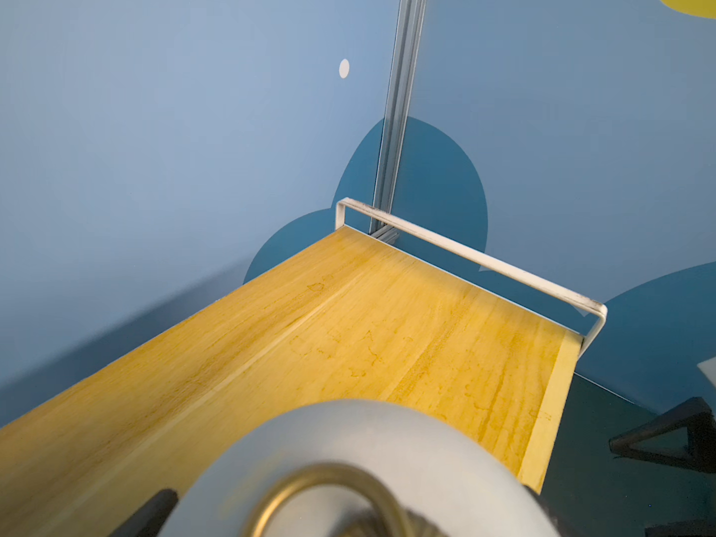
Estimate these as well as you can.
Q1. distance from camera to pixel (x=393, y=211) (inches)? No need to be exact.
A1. 32 in or so.

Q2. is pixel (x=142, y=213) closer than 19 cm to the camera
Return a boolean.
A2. false

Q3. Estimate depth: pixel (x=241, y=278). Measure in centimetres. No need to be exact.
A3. Depth: 55 cm.

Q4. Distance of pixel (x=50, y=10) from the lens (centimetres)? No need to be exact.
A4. Somewhere near 26 cm.

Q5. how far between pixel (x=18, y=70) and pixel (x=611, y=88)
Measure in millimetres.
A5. About 698 mm.

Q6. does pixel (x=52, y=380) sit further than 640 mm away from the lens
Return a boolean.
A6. false

